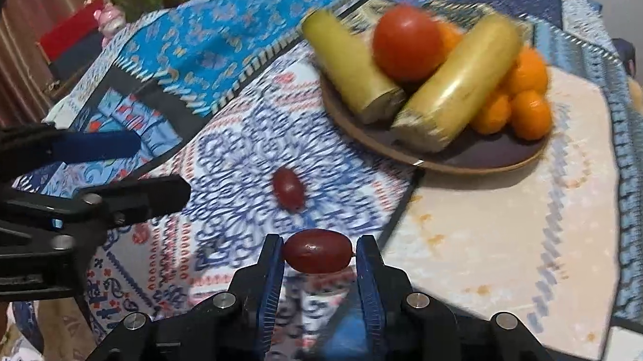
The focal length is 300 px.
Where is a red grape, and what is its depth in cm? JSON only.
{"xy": [316, 251], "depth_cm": 11.5}
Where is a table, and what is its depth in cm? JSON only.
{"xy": [494, 239], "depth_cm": 14.7}
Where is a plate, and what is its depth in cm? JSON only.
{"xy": [470, 162], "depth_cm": 16.1}
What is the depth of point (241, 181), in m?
0.193
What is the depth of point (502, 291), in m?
0.128
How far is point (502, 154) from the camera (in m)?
0.166
